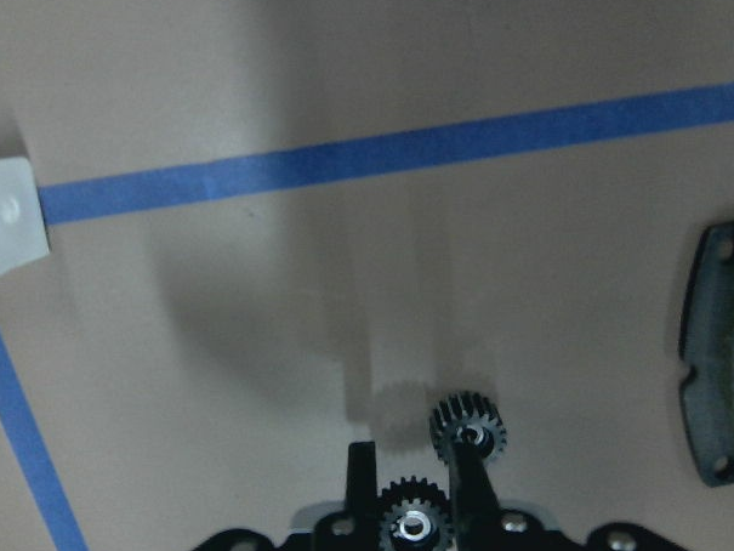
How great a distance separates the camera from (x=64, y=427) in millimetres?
167

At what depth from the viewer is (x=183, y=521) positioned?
18.0cm

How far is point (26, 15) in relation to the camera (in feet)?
0.43

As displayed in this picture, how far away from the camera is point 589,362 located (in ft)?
0.55

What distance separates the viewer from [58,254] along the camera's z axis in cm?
14.9

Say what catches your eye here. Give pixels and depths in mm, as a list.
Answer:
- small black toothed bearing gear (414, 521): 149 mm

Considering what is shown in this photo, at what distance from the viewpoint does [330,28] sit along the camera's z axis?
13.4 cm

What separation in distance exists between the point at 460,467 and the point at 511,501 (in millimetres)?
55

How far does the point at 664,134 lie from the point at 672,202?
1.9 cm

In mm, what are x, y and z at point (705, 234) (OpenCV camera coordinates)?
(94, -11, 155)

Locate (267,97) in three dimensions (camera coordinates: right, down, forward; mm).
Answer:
(-25, -44, 139)

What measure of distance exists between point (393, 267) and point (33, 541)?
0.15 m

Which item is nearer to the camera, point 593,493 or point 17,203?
point 17,203

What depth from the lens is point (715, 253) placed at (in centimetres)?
15.5

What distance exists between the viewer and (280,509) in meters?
0.18

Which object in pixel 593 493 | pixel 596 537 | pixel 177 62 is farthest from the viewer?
pixel 593 493
